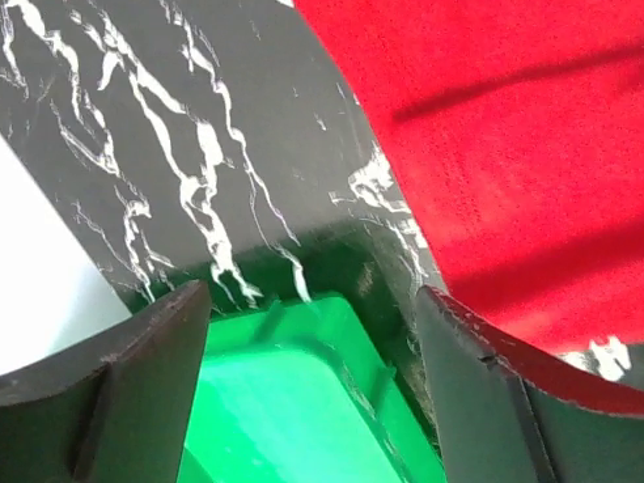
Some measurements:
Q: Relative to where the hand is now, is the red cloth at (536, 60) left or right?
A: Pretty sure it's right.
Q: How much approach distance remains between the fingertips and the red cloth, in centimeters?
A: 8.9 cm forward.
